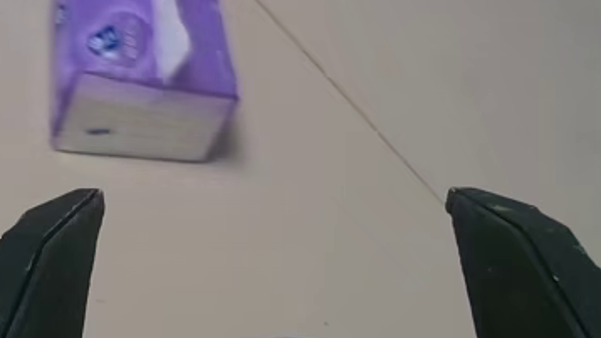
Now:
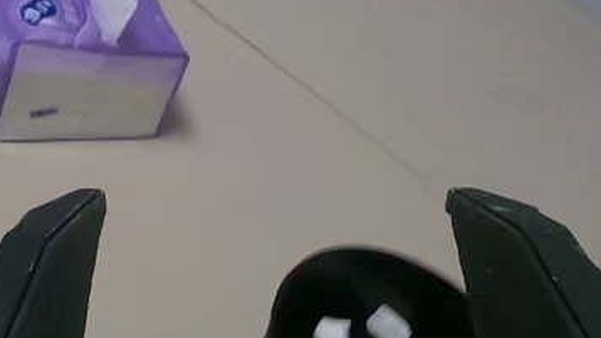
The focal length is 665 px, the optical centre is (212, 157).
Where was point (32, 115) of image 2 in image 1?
[89, 132]
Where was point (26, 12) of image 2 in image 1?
[92, 41]
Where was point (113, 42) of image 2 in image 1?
[165, 80]
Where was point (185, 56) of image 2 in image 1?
[234, 96]
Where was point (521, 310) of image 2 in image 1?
on the gripper
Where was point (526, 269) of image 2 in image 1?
on the gripper
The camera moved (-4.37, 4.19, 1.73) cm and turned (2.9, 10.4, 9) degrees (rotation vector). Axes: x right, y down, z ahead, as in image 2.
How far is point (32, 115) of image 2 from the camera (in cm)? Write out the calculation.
Match in image 1: (89, 132)
Lens distortion: small
Without the rotation = (89, 132) rotated by (-2.9, -10.4, -9) degrees = (-41, 196)
Disparity in y = 196 - 115 = 81 px
Pixels from centre = 196 - 157 = 39 px
Depth = (focal length * move down - pixels from centre * move ahead) / disparity = (665 * 4.19 - 39 * 1.73) / 81 = (2786.35 - 67.47) / 81 = 2718.88 / 81 = 33.6 cm
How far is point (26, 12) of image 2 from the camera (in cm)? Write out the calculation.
Match in image 1: (92, 41)
Lens distortion: small
Without the rotation = (92, 41) rotated by (-2.9, -10.4, -9) degrees = (-52, 101)
Disparity in y = 101 - 12 = 89 px
Pixels from centre = 101 - 157 = -56 px
Depth = (focal length * move down - pixels from centre * move ahead) / disparity = (665 * 4.19 - (-56) * 1.73) / 89 = (2786.35 - (-96.88)) / 89 = 2883.23 / 89 = 32.4 cm
